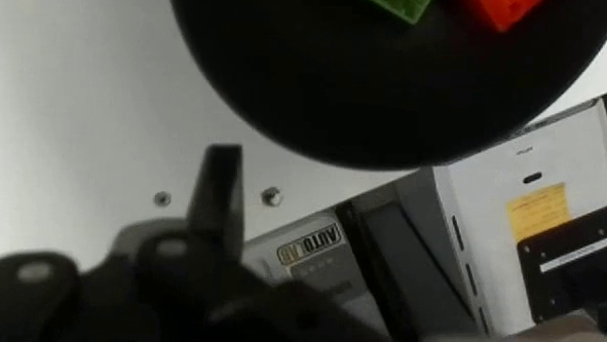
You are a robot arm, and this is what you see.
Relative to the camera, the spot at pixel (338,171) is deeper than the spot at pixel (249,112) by 9.0 cm.
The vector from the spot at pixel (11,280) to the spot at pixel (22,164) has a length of 23.6 cm.
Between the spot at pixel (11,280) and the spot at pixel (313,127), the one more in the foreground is the spot at pixel (11,280).
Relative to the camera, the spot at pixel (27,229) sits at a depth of 33.8 cm.
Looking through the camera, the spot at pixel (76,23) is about 30.5 cm away.
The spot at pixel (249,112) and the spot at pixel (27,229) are 13.6 cm apart.
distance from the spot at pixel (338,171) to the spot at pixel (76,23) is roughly 13.4 cm
